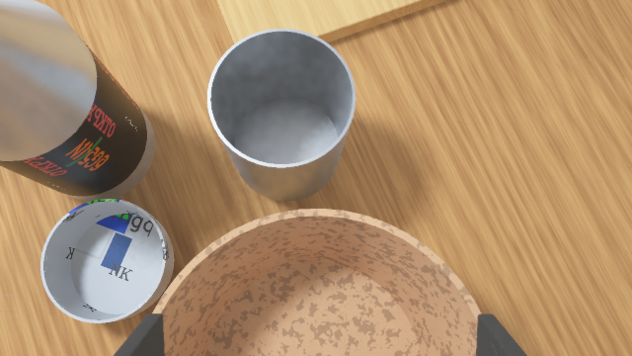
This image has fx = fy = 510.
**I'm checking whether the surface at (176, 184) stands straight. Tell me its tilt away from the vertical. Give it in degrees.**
90°

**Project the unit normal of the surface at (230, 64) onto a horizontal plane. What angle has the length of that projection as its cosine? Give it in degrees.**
1°

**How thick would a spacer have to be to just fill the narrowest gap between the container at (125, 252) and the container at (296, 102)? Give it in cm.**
4.3 cm

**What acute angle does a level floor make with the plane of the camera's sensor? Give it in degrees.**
13°

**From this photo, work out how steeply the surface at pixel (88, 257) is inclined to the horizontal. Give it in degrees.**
0°

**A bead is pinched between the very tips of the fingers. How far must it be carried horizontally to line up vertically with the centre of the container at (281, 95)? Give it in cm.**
8.9 cm

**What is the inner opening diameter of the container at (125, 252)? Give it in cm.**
5.1 cm

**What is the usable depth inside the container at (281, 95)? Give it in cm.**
6.4 cm

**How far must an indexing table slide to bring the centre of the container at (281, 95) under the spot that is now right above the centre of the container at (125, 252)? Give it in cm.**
9.7 cm

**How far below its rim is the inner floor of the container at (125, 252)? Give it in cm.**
2.3 cm

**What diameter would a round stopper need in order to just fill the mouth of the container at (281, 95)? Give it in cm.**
5.3 cm

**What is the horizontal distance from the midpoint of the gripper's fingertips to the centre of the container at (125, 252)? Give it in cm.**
9.5 cm

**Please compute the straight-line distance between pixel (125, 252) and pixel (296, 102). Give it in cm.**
11.1 cm

